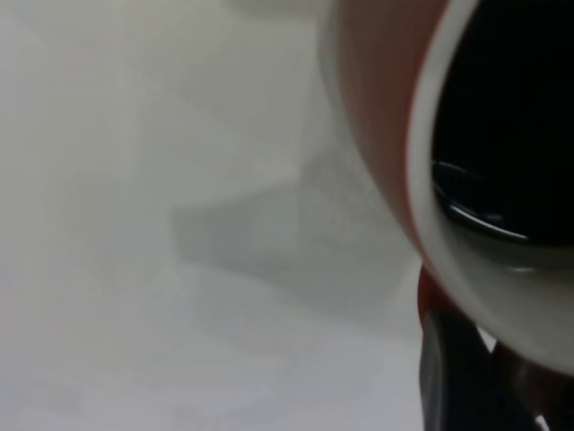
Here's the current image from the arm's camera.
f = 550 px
Of the spot at pixel 295,176 and the spot at pixel 352,331, the one sitting further away is the spot at pixel 352,331.
The distance between the camera and the coffee located at 511,117 comes out to 16 centimetres.
The depth of the spot at pixel 230,388 is 22 centimetres.
From where the picture was taken, the spot at pixel 170,126 is about 17 centimetres away.
